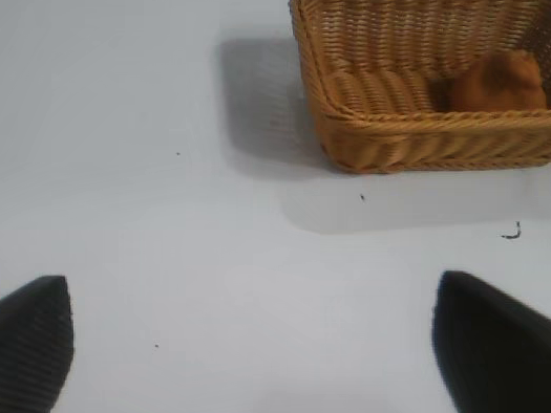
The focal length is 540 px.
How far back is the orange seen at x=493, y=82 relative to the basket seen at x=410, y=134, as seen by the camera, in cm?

About 6.6 centimeters

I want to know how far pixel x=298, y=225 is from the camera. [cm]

About 40.9 centimeters

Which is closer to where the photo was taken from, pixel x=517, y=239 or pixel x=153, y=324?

Pixel x=153, y=324

